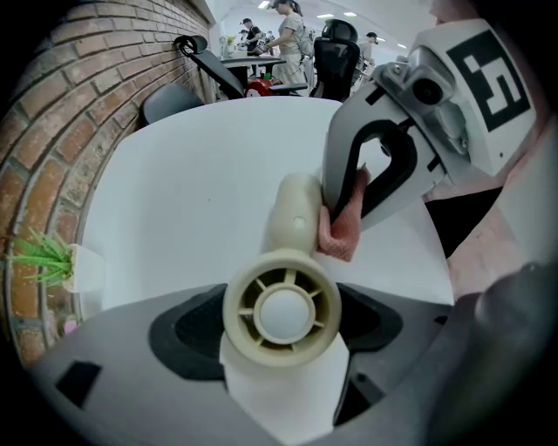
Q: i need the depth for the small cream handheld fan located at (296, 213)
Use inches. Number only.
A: 3.6
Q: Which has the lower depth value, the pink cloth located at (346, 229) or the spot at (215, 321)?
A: spot at (215, 321)
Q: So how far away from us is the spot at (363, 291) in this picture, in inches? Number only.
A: 2.8
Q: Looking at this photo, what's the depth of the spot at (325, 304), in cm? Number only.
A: 7.8
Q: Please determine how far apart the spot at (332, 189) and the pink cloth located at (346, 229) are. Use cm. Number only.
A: 3.3
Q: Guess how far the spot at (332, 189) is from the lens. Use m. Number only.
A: 0.097
